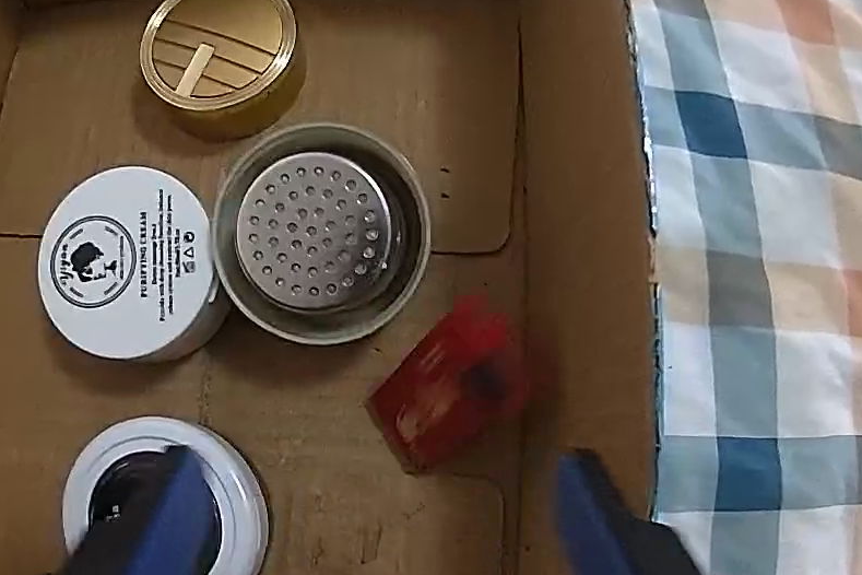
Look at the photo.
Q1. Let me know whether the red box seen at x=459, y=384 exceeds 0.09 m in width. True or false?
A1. false

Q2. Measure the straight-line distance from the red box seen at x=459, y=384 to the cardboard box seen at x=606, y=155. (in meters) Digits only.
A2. 0.096

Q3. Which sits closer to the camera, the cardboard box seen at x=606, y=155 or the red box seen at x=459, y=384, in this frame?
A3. cardboard box

